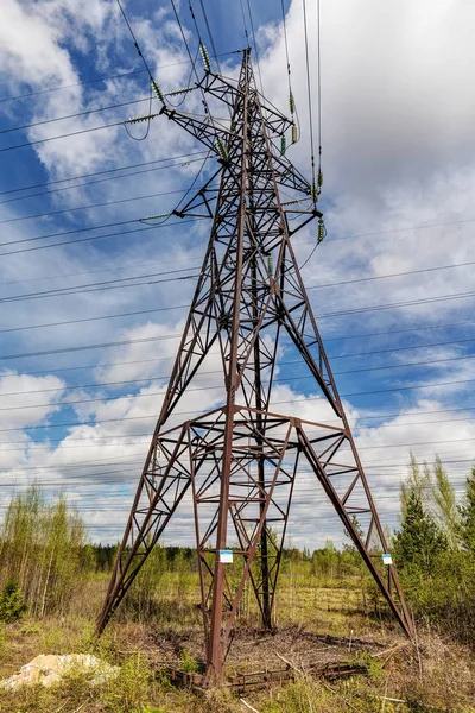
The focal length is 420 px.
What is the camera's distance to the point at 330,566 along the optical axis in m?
46.5

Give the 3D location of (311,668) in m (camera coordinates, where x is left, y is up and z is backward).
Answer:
(-1.53, -6.44, -8.77)

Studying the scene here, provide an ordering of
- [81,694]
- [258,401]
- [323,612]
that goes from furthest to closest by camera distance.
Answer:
[323,612] > [258,401] > [81,694]

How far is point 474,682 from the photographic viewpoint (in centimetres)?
848

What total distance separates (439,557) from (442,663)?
12.3 meters

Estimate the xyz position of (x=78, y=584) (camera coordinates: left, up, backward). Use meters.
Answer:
(10.92, -15.67, -29.25)

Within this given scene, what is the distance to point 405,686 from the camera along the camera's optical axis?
27.6ft

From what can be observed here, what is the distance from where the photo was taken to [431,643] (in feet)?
34.0

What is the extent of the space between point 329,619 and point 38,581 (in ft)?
58.7

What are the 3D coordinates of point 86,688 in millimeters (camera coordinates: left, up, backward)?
(2808, -6155, -7871)

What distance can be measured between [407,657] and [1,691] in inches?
344

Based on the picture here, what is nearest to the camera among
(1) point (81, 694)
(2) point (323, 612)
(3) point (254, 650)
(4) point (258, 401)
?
(1) point (81, 694)

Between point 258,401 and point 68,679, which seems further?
point 258,401

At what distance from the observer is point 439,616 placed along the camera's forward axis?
17.1 m

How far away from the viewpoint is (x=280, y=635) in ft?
41.8

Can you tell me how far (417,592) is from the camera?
19.7m

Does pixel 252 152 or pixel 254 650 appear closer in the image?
pixel 254 650

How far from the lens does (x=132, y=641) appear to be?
1197 centimetres

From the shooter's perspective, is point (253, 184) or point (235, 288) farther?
point (253, 184)

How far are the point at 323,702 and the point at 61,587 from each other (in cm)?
2451

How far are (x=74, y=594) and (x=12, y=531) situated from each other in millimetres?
5830

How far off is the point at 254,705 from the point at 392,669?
12.3ft

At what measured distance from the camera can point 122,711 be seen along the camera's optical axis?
271 inches
